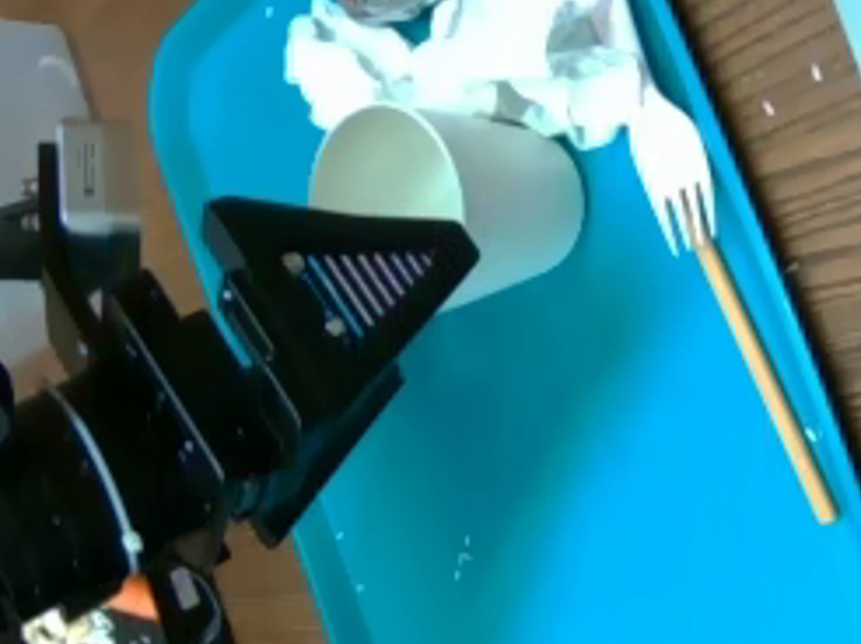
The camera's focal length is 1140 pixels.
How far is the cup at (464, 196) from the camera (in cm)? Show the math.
Real size ≈ 9.1 cm
Endpoints: (353, 112), (554, 264)
Apparent size = √((554 - 353)² + (264 - 112)²) = 252 px
Distance = focal length × real size / apparent size = 1140 × 9.1 / 252 = 41.2 cm
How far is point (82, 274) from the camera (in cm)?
32.4
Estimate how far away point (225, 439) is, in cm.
29.5
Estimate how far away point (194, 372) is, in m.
0.299
